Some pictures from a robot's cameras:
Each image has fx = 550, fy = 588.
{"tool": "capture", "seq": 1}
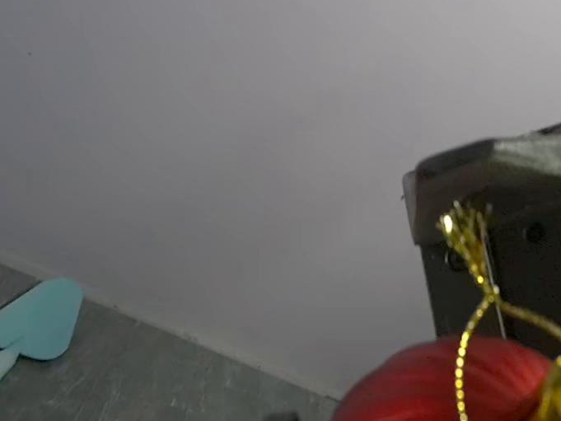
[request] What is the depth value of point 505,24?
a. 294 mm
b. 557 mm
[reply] b
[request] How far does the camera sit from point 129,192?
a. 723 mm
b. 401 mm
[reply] a
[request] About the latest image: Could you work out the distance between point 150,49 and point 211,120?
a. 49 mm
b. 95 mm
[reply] b
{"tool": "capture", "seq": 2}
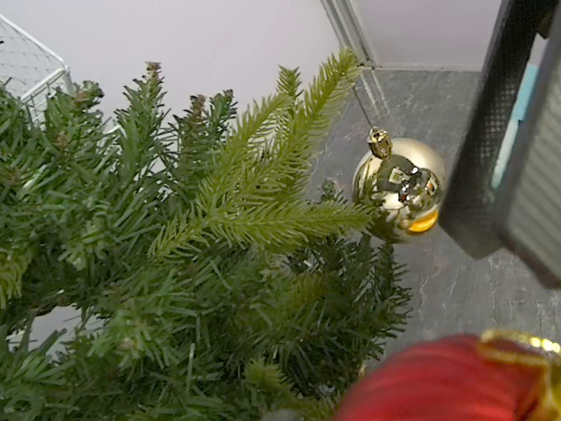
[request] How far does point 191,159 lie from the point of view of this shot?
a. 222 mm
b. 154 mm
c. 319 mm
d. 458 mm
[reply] c
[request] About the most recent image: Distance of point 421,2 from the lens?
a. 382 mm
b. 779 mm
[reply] b
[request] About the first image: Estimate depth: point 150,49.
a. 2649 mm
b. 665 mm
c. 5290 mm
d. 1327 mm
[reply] b
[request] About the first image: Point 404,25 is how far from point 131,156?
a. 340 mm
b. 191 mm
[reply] a
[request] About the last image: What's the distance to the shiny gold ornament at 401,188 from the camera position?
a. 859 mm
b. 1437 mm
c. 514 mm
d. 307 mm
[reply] d
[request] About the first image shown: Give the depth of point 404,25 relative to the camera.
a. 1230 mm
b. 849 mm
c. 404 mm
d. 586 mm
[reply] d
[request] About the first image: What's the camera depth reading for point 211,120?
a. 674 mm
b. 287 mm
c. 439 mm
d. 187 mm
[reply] a
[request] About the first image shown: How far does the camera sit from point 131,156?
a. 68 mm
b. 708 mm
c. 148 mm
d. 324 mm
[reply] b
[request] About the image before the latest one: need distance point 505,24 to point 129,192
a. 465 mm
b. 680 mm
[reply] a
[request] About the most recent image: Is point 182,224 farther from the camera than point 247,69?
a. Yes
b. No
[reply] b
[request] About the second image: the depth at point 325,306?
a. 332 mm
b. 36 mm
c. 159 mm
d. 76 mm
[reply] a
